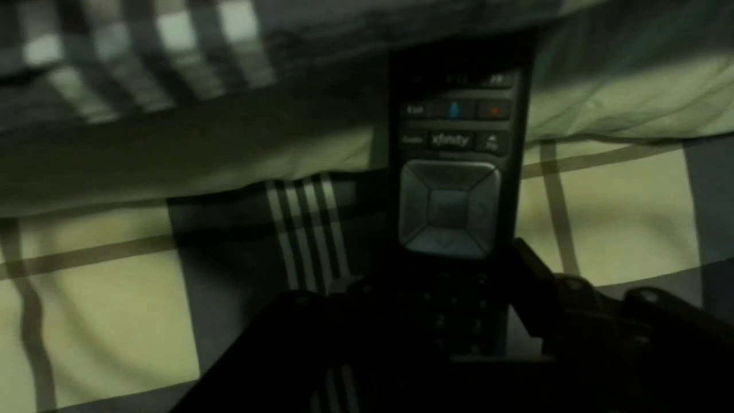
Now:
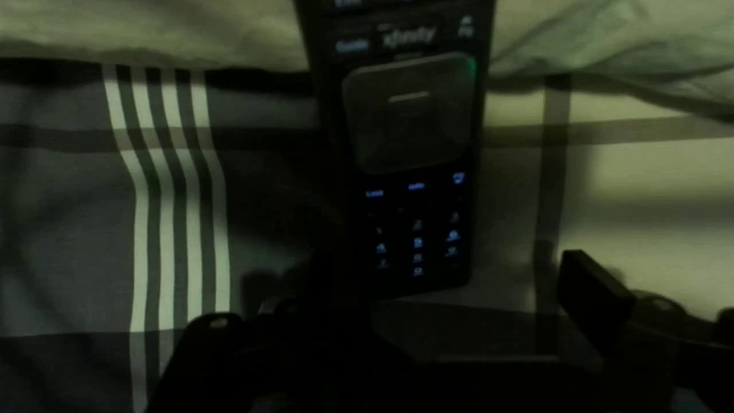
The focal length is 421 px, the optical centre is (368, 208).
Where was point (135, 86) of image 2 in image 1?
[288, 190]
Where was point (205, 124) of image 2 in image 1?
[333, 206]
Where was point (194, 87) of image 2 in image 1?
[323, 183]
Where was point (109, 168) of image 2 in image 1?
[268, 248]
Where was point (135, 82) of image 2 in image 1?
[287, 188]
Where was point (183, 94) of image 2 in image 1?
[318, 189]
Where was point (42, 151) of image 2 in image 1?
[225, 244]
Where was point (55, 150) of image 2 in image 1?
[234, 242]
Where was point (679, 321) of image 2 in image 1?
on the gripper
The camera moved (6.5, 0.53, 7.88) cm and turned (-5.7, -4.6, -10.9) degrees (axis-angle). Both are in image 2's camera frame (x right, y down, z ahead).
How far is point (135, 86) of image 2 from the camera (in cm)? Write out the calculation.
In image 1: (288, 190)
Lens distortion: small
With the camera's turn undone = (288, 190) rotated by (5.7, 4.6, 10.9) degrees = (331, 137)
Parallax in x = 331 - 135 = 196 px
Pixels from centre = 331 - 368 = -37 px
Depth = (focal length * move right - pixels from centre * move ahead) / parallax = (421 * 6.5 - (-37) * 7.88) / 196 = (2736.5 - (-291.56)) / 196 = 3028.06 / 196 = 15.4 cm
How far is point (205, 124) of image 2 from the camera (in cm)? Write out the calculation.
In image 1: (333, 206)
Lens distortion: small
With the camera's turn undone = (333, 206) rotated by (5.7, 4.6, 10.9) degrees = (372, 161)
Parallax in x = 372 - 205 = 167 px
Pixels from centre = 372 - 368 = 4 px
Depth = (focal length * move right - pixels from centre * move ahead) / parallax = (421 * 6.5 - 4 * 7.88) / 167 = (2736.5 - 31.52) / 167 = 2704.98 / 167 = 16.2 cm
